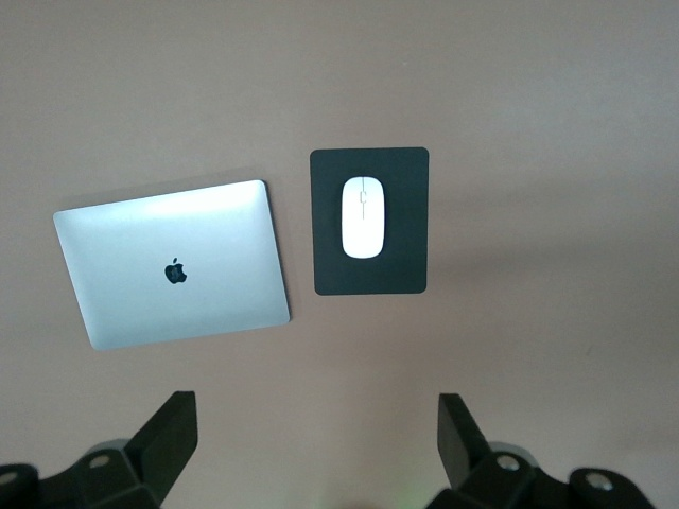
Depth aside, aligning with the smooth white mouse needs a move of 3.6 cm right and 11.6 cm up.
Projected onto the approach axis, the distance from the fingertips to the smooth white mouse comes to 41.0 cm.
